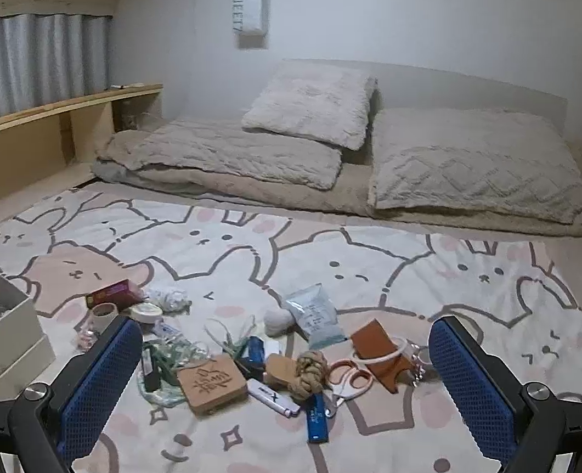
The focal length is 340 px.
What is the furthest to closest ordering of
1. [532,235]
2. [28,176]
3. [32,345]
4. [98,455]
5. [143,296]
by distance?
[28,176], [532,235], [143,296], [32,345], [98,455]

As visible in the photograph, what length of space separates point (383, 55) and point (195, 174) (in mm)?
783

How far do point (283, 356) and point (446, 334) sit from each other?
360 millimetres

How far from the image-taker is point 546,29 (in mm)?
824

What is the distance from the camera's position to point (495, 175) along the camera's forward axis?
2.570 ft

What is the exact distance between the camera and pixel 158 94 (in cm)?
135.4

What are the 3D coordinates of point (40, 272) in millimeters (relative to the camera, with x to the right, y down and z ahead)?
(-534, 84, 578)

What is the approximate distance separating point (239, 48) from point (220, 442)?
1.305m

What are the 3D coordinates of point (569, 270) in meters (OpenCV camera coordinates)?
(0.610, 0.082, 0.555)

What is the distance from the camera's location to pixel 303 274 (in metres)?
0.630

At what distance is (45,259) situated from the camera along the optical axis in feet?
2.048

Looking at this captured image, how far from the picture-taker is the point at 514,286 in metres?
0.553

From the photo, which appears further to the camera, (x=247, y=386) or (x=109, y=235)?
(x=109, y=235)

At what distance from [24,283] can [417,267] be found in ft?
2.661

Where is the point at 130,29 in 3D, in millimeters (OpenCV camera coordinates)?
(-750, -959, 1239)

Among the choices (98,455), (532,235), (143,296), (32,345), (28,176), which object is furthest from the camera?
(28,176)

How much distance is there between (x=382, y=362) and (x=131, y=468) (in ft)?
1.087

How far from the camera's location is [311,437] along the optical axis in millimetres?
329

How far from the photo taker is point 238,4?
3.318 feet

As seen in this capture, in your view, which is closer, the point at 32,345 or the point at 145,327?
the point at 32,345

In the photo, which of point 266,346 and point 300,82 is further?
point 300,82

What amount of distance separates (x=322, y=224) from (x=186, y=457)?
59.7 centimetres

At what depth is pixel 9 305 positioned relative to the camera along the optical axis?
1.290 ft
